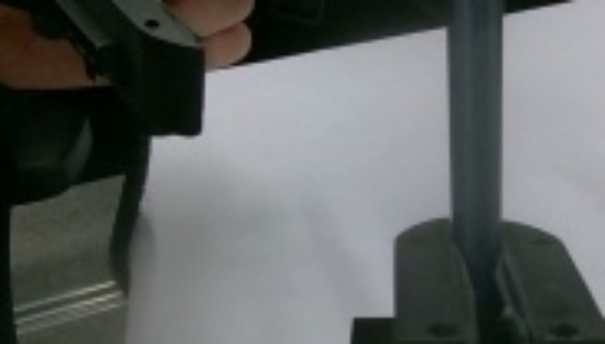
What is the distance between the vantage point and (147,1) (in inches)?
6.40

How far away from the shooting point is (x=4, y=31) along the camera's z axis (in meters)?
0.290

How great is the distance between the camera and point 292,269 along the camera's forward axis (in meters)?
0.345

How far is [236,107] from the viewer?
51.2 centimetres

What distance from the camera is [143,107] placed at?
0.158m

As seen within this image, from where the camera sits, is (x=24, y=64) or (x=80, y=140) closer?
(x=24, y=64)

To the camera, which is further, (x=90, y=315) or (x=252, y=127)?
(x=90, y=315)

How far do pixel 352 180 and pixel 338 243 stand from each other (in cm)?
5.6

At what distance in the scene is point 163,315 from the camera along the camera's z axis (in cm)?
33.6

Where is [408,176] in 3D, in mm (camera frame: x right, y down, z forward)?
(59, 3, 392)

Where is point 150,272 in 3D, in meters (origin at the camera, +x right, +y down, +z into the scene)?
(-0.074, 0.051, 0.368)

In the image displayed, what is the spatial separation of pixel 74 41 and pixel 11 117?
0.784 feet

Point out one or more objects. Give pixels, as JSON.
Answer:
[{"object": "dark handle", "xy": [474, 57]}]

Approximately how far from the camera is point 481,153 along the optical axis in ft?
0.280

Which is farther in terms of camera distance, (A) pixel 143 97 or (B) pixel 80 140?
(B) pixel 80 140

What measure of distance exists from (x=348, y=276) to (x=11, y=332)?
0.245 m

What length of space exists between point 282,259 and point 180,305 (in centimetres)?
5.2

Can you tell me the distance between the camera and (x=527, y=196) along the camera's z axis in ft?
1.160
